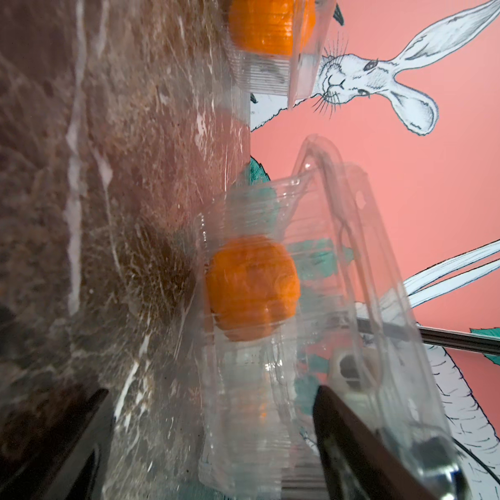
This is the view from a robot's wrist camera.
[request] How far from the tips of my gripper is the container at (273, 32), in millimeters?
[reply] It's 232mm.
